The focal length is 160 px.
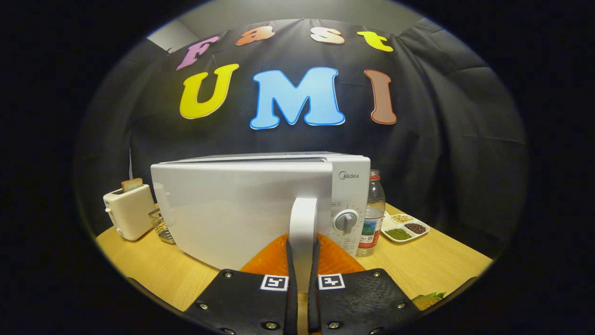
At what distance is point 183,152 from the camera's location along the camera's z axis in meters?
0.56

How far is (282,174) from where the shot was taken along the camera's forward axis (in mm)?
146

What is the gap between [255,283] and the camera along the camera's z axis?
2.30 inches

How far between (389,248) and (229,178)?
374mm

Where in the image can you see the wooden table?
(156, 272)

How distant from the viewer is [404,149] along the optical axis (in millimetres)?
549

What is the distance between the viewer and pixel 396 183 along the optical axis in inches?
22.54

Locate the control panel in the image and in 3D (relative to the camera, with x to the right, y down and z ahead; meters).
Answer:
(351, 205), at (0.085, 0.069, 0.230)

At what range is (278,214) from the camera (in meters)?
0.15

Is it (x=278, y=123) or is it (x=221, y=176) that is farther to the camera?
(x=278, y=123)

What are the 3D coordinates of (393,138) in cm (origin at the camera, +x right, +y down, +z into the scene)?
(39.4, -14.4, 54.7)

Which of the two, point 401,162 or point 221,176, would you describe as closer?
point 221,176

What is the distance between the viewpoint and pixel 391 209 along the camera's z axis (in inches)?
19.28

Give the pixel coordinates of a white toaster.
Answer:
(129, 211)

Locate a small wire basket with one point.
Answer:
(162,226)

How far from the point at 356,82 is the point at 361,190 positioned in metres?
0.55

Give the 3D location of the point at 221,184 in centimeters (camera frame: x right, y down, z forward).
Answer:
(-8.2, 2.0, 15.4)

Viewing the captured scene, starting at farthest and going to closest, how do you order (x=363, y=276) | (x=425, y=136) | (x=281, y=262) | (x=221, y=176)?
(x=425, y=136)
(x=221, y=176)
(x=281, y=262)
(x=363, y=276)

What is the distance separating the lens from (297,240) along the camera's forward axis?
114mm

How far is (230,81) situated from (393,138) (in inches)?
29.18

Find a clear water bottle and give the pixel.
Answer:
[373,219]

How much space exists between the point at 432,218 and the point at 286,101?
0.93 metres

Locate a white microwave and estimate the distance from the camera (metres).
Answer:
(222, 210), 0.159 metres
